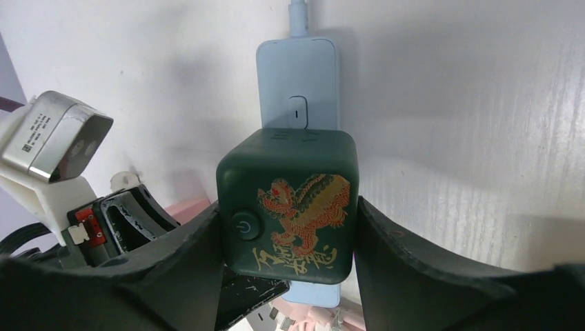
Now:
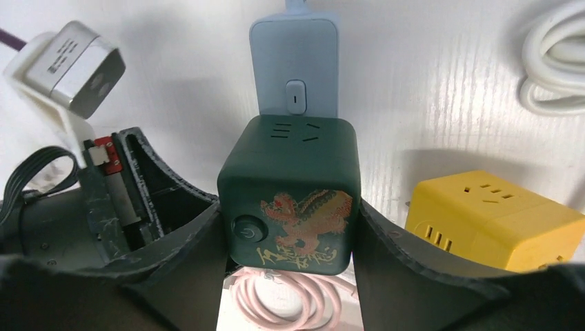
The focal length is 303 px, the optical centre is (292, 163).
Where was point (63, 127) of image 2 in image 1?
moved
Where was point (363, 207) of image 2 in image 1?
on the gripper
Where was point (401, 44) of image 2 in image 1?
[525, 69]
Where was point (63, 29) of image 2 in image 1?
moved
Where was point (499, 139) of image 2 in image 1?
out of view
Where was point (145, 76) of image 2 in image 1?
[216, 103]
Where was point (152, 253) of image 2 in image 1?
on the gripper
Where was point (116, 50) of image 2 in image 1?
moved
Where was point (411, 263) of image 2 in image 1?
on the gripper
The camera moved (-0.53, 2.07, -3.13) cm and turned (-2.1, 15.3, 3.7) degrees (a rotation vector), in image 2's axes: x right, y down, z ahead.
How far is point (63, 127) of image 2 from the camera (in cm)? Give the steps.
In image 1: it moved, so can't triangulate
Depth by eye: about 15.2 cm
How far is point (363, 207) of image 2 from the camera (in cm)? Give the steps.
In image 1: it moves with the camera, so can't triangulate
Depth by eye: about 12.5 cm
